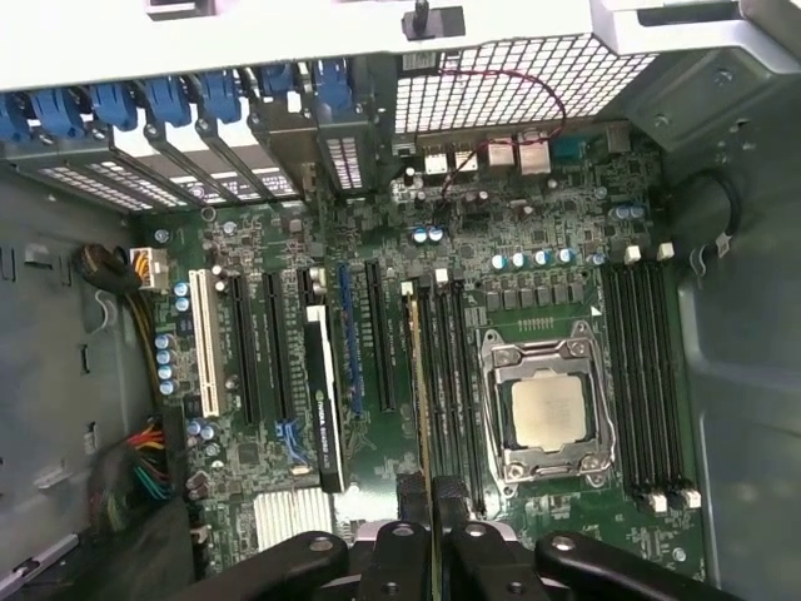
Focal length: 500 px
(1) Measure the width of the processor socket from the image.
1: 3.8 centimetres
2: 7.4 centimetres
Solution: 2
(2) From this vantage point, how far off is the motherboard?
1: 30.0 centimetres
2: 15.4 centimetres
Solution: 1
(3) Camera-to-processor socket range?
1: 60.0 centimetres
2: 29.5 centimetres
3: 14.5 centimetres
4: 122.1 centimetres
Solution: 2
